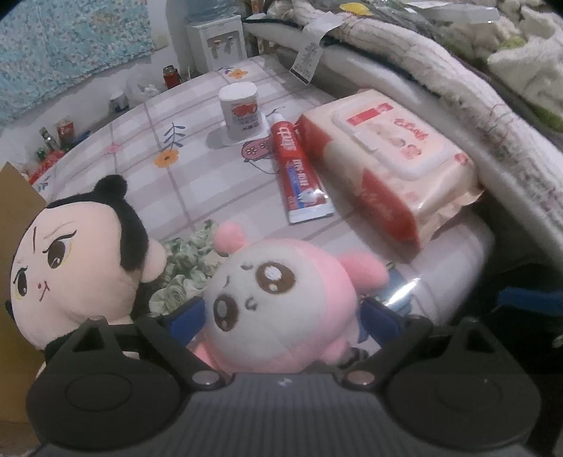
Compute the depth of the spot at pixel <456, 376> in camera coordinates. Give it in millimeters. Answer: 50 millimeters, roughly.
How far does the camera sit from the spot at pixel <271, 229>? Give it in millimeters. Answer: Around 240 millimeters.
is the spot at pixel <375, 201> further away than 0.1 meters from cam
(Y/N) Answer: Y.
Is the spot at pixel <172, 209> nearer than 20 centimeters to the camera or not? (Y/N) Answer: N.
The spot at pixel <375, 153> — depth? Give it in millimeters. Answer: About 211 millimeters from the camera.
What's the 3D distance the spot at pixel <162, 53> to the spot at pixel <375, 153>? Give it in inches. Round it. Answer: About 66 inches, straight-line.
